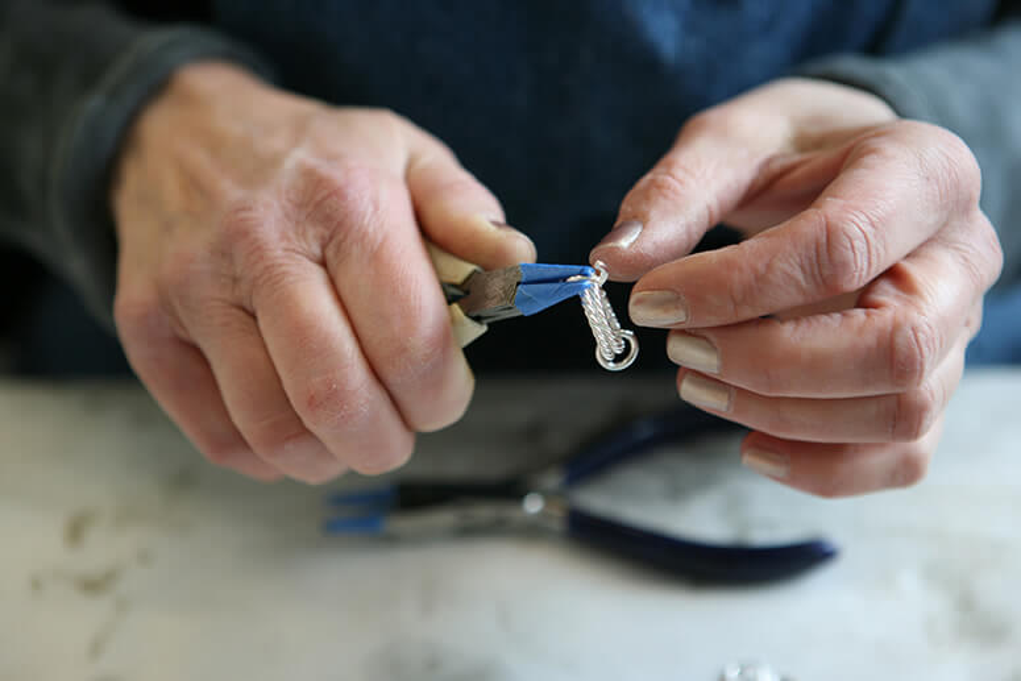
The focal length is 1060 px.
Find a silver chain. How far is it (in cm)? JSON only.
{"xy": [607, 326], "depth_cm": 21.8}
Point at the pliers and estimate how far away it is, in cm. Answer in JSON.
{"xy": [565, 514], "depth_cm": 26.5}
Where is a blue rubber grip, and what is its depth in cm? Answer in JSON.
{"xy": [697, 552], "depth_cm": 25.5}
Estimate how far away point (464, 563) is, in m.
0.27
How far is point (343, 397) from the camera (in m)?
0.22
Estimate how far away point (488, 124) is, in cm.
30.5
